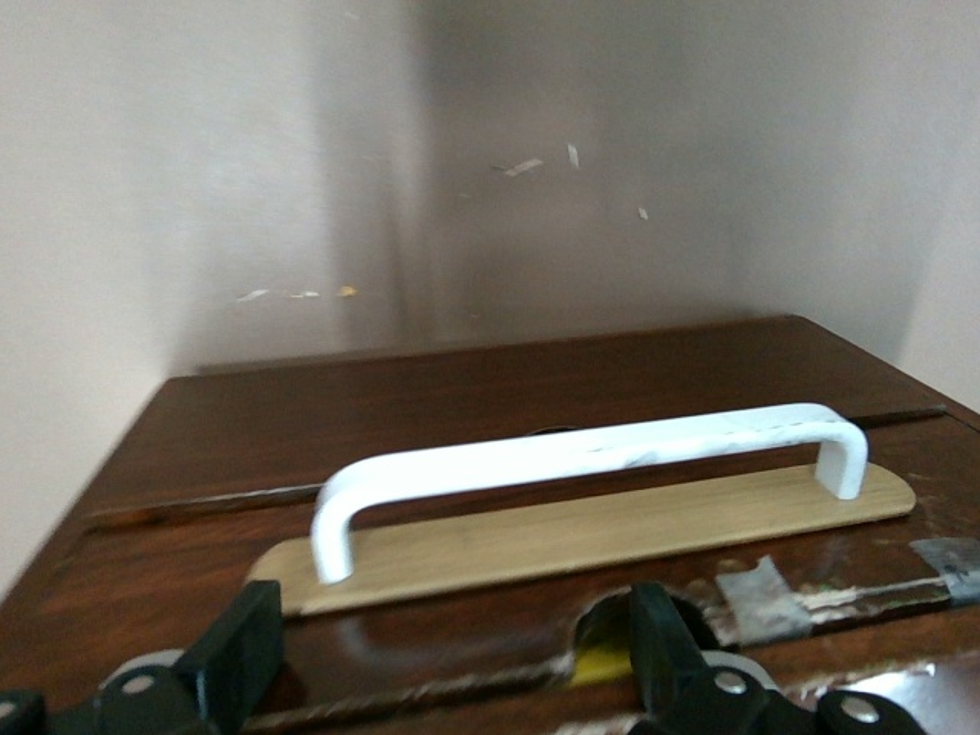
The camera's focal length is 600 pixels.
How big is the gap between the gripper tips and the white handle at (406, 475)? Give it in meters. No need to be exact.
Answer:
0.04 meters
